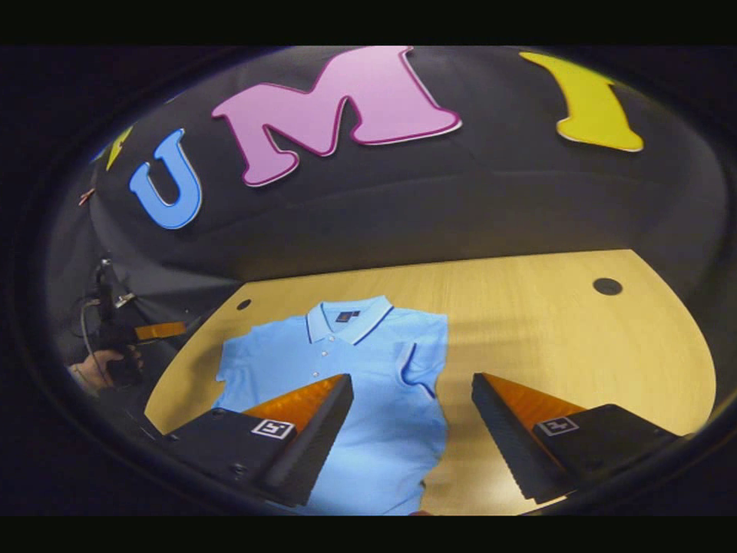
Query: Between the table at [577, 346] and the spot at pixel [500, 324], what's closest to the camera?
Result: The table at [577, 346]
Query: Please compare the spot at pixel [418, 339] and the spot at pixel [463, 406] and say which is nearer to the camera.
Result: The spot at pixel [463, 406]
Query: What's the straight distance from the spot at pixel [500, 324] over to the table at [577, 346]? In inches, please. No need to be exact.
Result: 5 inches
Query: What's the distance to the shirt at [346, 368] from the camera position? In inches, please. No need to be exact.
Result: 13 inches
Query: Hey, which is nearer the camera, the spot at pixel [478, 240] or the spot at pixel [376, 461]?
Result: The spot at pixel [376, 461]
